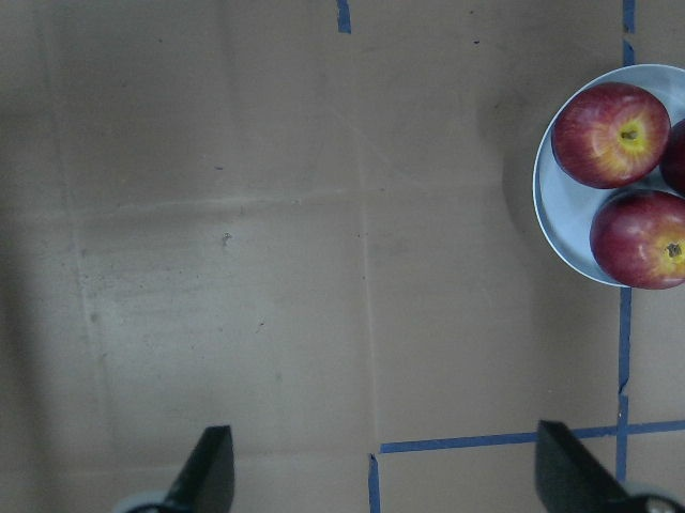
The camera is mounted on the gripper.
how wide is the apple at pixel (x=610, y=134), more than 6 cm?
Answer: yes
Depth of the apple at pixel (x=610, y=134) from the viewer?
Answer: about 35.6 cm
